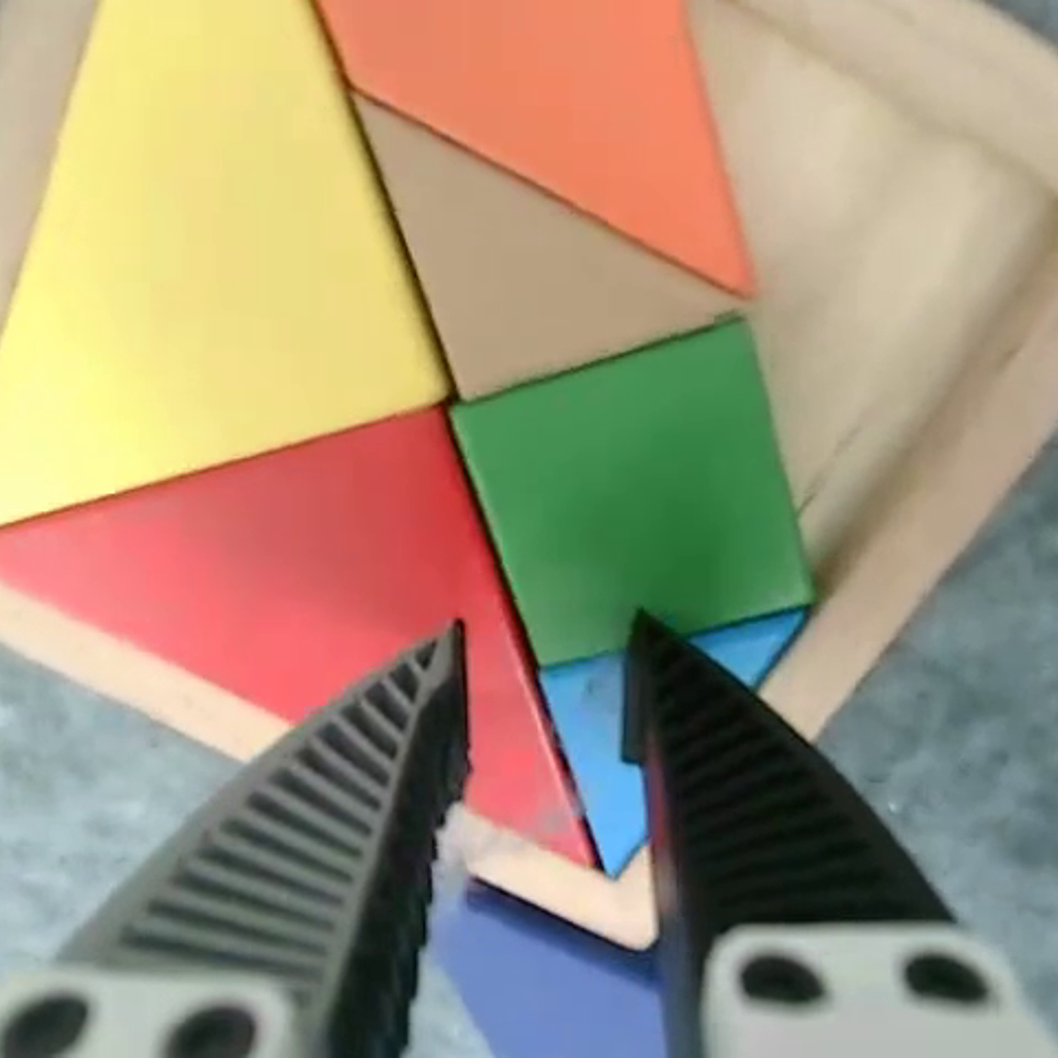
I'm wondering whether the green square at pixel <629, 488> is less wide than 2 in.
Yes
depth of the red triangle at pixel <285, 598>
4.8 in
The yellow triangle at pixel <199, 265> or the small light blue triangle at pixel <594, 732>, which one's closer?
The yellow triangle
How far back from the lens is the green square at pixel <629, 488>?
4.5 in
